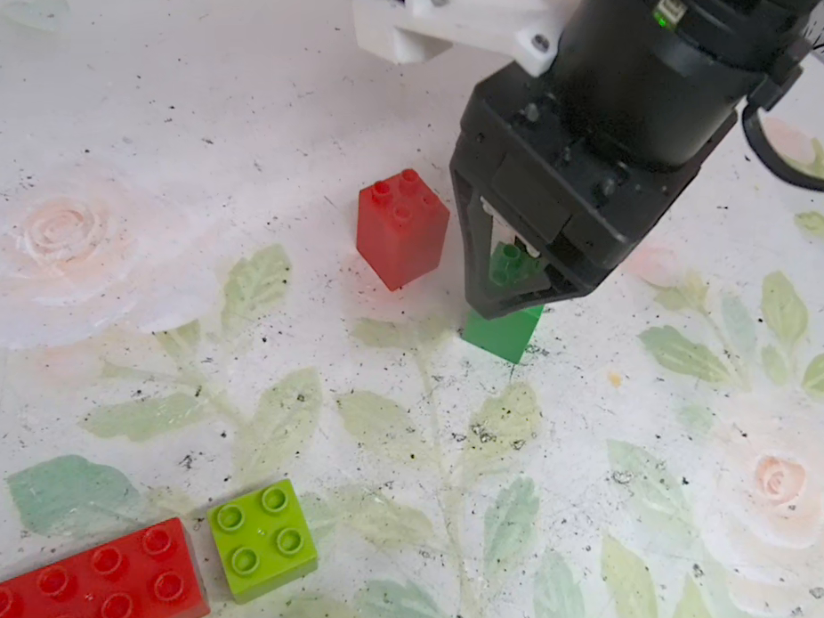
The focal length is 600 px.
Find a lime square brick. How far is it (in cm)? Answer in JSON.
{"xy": [261, 538], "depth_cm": 21.6}
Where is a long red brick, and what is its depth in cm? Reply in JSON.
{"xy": [90, 604], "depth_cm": 19.7}
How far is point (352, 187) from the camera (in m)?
0.331
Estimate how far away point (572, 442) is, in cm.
28.4
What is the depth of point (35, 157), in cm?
29.6
